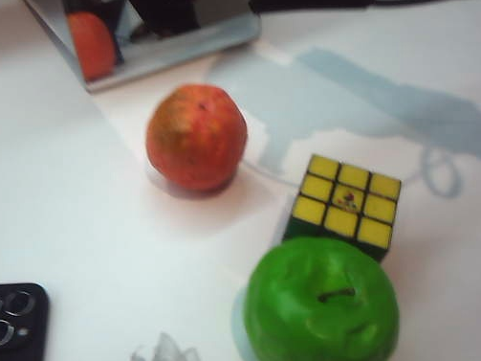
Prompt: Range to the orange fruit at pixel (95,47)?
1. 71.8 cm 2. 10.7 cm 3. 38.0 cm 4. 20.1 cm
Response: 3

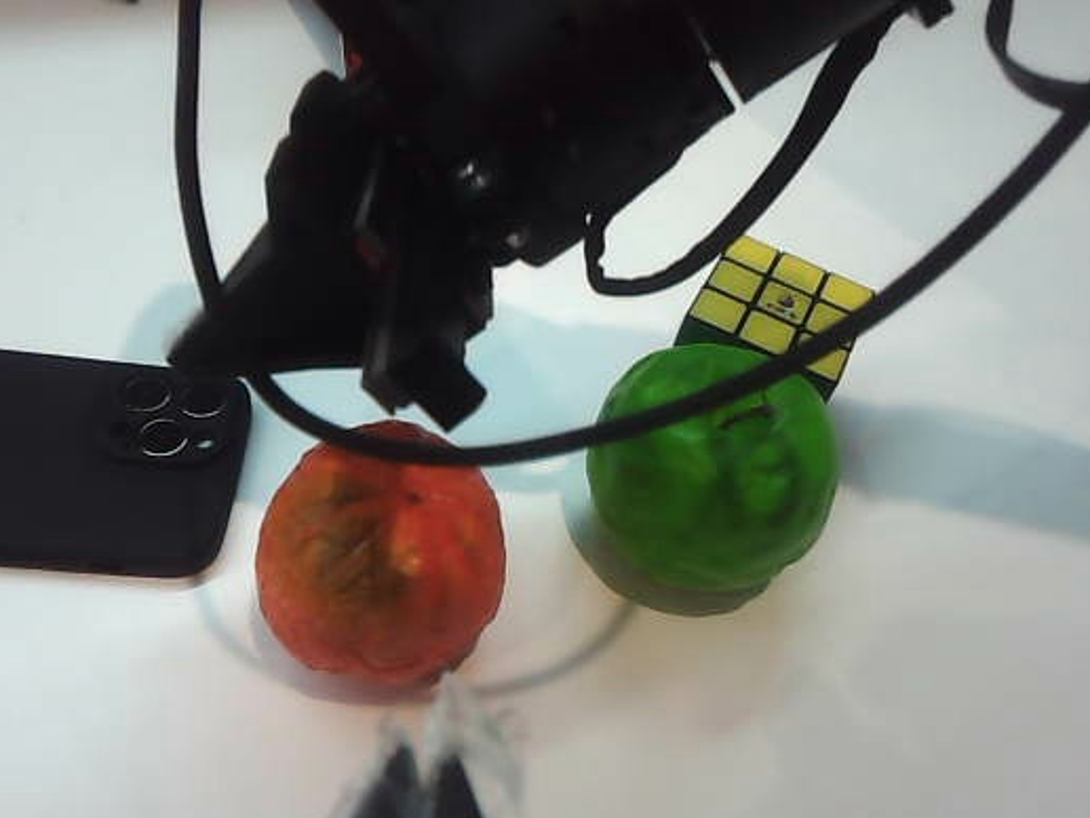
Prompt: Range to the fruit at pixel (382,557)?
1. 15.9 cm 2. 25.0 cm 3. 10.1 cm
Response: 2

